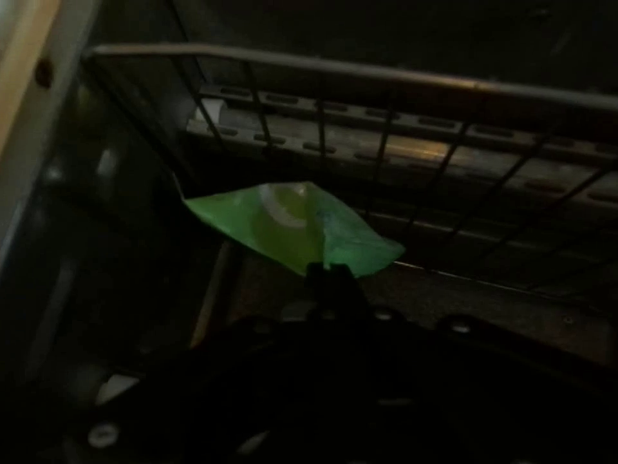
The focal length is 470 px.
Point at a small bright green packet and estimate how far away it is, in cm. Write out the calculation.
Pixel: (289, 220)
Edges: (275, 260), (315, 185)
Apparent size = sqrt((315 - 275)^2 + (260 - 185)^2) = 85 px
Real size ≈ 3.3 cm
Depth = focal length * real size / apparent size = 470 * 3.3 / 85 = 18.2 cm
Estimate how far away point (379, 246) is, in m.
0.175
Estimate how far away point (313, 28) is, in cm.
17.6
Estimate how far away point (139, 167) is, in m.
0.182
